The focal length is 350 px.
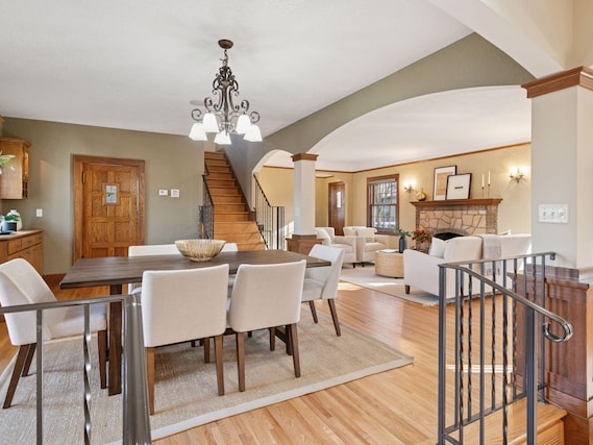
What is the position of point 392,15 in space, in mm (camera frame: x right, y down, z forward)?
(670, -1450, 2474)

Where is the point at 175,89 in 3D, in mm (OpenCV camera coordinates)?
(-1349, -1486, 3931)

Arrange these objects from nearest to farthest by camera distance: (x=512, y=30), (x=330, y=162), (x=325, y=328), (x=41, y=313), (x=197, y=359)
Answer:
(x=41, y=313), (x=512, y=30), (x=197, y=359), (x=325, y=328), (x=330, y=162)

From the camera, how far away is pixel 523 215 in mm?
6371

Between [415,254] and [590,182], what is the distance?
107 inches

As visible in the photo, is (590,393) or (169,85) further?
(169,85)

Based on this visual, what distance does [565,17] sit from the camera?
2.19m

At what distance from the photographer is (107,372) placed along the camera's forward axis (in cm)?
234

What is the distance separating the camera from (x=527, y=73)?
2400 millimetres

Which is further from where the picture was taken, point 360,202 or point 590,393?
point 360,202

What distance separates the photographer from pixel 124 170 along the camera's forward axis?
234 inches

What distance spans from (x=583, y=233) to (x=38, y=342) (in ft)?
8.98

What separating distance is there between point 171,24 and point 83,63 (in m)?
1.21

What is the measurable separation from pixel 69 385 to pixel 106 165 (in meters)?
4.32

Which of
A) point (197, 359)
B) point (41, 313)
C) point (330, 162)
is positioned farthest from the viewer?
point (330, 162)

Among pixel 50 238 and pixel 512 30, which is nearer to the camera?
pixel 512 30

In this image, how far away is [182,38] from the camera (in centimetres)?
278

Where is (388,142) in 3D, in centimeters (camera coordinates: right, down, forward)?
(178, -156, 688)

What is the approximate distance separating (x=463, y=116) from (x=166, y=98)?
157 inches

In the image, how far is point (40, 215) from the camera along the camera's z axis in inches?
211

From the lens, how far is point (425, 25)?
8.56ft

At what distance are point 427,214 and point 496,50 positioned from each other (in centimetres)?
569

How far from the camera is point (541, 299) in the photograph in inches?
88.9
